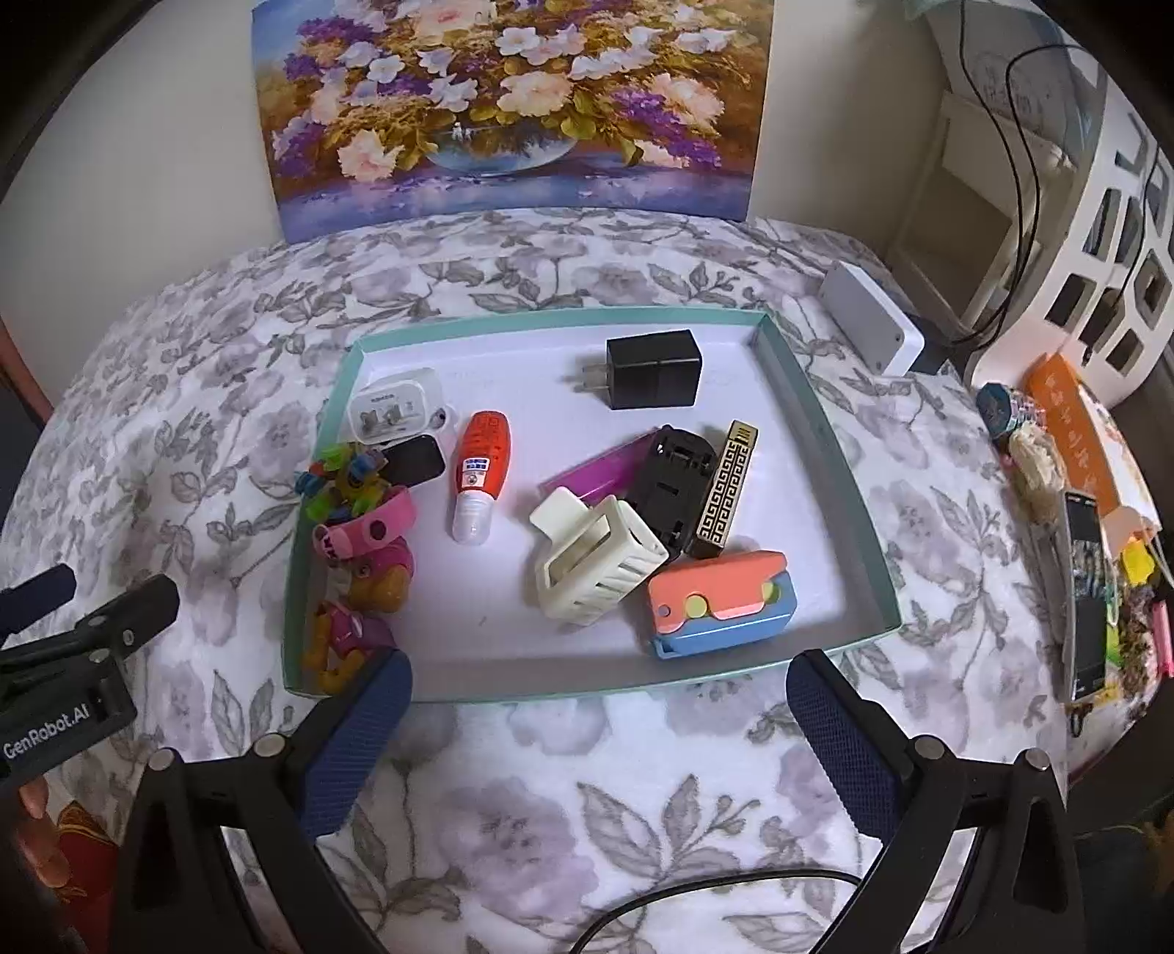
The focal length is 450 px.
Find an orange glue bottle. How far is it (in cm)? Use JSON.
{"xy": [483, 455], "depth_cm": 22.3}
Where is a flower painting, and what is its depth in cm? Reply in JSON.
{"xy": [674, 144], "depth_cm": 35.2}
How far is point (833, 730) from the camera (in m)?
0.078
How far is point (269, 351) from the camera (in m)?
0.304
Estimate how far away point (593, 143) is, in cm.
35.7
